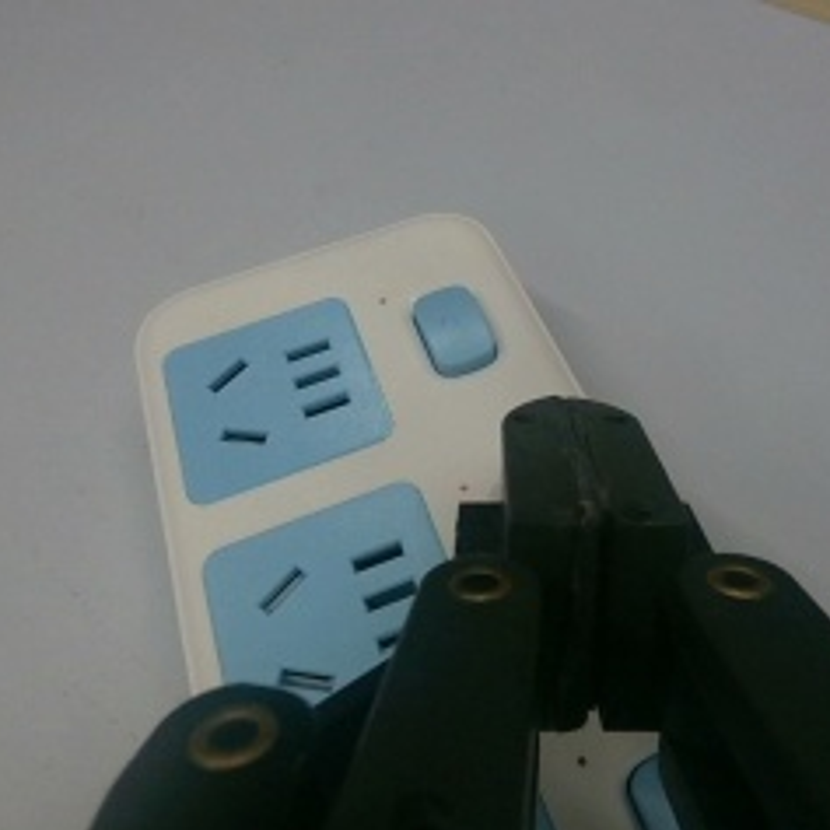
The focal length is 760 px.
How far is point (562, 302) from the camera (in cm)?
17.3
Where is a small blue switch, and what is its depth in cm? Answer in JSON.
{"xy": [453, 327], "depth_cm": 13.2}
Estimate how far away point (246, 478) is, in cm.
11.9
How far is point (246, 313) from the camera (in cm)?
13.9
